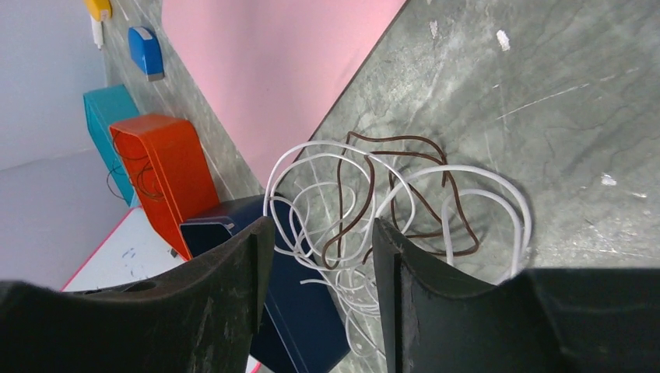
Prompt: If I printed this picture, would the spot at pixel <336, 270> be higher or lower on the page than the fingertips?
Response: lower

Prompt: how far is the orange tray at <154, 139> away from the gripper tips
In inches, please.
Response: 12.5

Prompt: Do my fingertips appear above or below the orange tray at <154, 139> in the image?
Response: below

